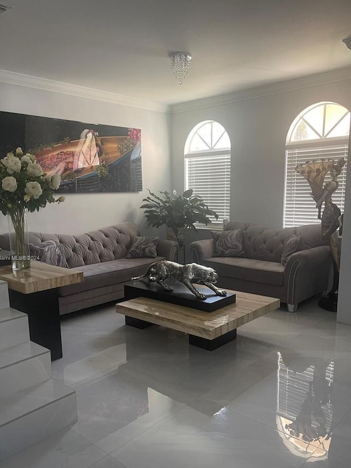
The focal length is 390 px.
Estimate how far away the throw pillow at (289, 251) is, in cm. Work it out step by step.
Edge pixels: (295, 234), (283, 266)
Physical span ≈ 39.1 cm
Apparent span = √((295 − 283)² + (266 − 234)²) = 34 px
Depth = focal length × physical span ÷ apparent span = 390 × 39.1 ÷ 34 = 448.5 cm
